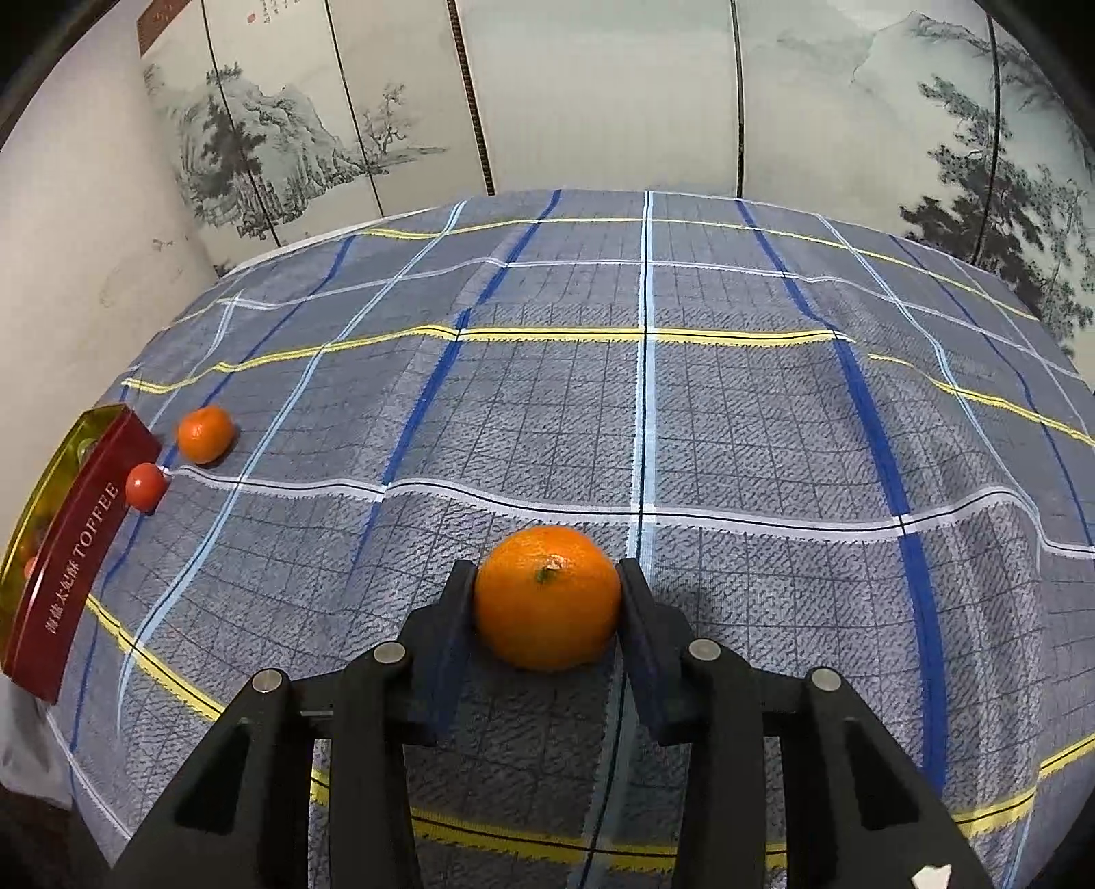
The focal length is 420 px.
The orange fruit at column 545, row 603 is approximately 1.4 in in width.
